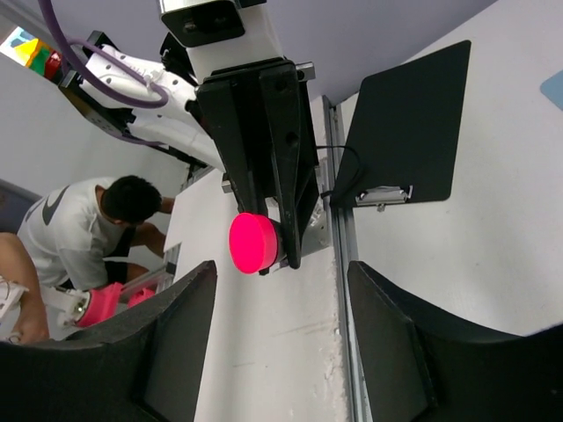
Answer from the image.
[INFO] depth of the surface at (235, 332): 26 inches
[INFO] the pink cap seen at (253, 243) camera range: 6 inches
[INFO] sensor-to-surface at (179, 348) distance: 4 inches
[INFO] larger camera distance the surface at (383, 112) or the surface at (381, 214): the surface at (383, 112)
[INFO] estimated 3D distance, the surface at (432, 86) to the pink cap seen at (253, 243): 22 inches
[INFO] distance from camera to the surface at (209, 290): 5 inches
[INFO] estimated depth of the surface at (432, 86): 23 inches
